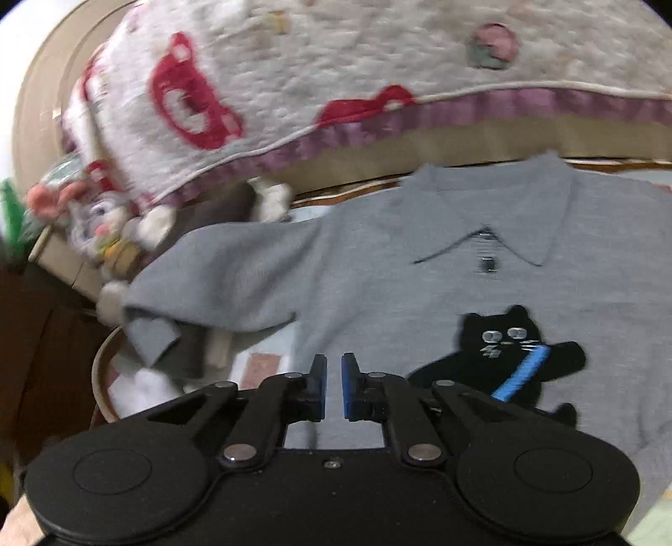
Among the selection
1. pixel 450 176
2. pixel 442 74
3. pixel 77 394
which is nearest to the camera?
pixel 442 74

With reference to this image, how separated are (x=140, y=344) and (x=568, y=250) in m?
0.60

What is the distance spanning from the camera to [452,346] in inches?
11.85

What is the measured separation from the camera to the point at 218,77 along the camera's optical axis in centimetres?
39.5

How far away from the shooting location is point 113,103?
1.599 feet

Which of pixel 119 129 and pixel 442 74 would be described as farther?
pixel 119 129

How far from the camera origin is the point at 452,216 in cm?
38.7

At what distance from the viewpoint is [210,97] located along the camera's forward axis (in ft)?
1.42

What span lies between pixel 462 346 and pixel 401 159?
32.7 centimetres

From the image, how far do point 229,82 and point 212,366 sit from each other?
46.8 centimetres

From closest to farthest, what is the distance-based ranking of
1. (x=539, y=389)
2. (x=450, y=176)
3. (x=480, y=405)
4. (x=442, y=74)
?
(x=480, y=405)
(x=539, y=389)
(x=442, y=74)
(x=450, y=176)

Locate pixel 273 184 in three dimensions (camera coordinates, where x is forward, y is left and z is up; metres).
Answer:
(0.583, 0.120, 0.213)

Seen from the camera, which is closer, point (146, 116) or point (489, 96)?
point (489, 96)

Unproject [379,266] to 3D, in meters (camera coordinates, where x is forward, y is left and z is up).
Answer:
(0.402, -0.060, 0.032)

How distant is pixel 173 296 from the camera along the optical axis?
41.5cm

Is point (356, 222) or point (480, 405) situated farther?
point (356, 222)

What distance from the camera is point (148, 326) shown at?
0.41 meters

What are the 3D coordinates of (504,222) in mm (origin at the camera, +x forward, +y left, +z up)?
(344, -219, 88)

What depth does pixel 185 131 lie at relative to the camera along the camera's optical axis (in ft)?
1.70

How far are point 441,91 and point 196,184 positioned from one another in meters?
0.55

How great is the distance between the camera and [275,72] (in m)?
0.37

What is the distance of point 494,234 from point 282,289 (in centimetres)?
31.2

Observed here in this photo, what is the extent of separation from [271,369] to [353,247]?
212 millimetres
